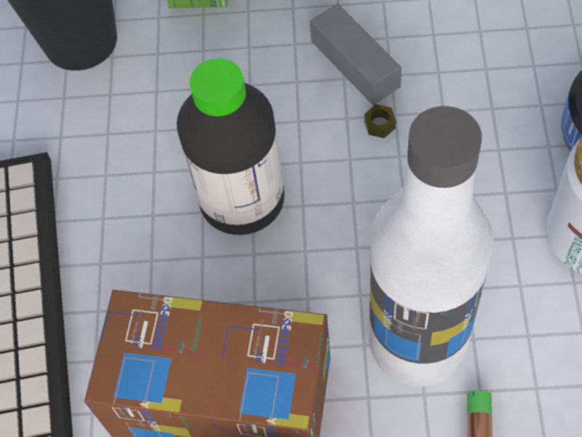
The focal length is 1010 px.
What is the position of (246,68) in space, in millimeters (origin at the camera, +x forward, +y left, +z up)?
(725, 32, 107)

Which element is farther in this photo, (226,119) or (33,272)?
(33,272)

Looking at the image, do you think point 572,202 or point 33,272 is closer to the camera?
point 572,202

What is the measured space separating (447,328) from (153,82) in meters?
0.31

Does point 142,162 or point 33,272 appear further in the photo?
point 142,162

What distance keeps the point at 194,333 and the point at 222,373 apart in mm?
28

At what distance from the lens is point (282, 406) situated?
534mm

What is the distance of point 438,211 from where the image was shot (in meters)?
0.44

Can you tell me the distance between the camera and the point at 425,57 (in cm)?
72.0

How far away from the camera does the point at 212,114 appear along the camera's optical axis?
0.56m

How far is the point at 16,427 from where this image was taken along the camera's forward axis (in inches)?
23.35

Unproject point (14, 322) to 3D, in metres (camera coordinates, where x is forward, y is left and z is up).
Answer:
(0.628, 0.171, -0.064)

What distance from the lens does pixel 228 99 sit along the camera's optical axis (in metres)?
0.55

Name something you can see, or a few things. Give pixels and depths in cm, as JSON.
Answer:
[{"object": "bottle", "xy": [430, 253], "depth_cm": 46.8}, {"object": "block", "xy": [355, 54], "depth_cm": 69.3}, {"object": "box", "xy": [208, 369], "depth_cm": 54.6}, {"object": "nut", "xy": [381, 113], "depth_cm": 69.4}]

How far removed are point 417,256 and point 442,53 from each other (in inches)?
11.32

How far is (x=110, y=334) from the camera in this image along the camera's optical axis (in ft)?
1.84

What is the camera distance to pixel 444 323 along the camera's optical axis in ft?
1.71

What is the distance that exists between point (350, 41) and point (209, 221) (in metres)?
0.16
